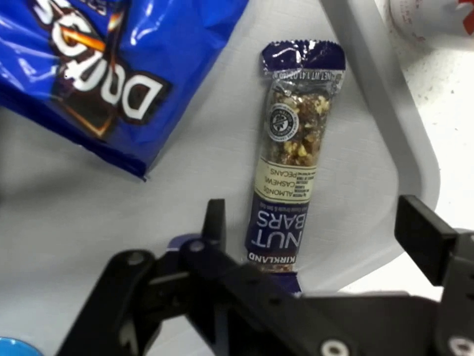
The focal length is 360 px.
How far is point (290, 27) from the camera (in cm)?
19.5
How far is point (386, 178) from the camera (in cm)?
23.7
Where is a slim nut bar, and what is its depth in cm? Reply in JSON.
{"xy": [293, 158], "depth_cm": 20.3}
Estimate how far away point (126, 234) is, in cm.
23.2
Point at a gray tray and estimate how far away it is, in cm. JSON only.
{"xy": [350, 198], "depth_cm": 24.0}
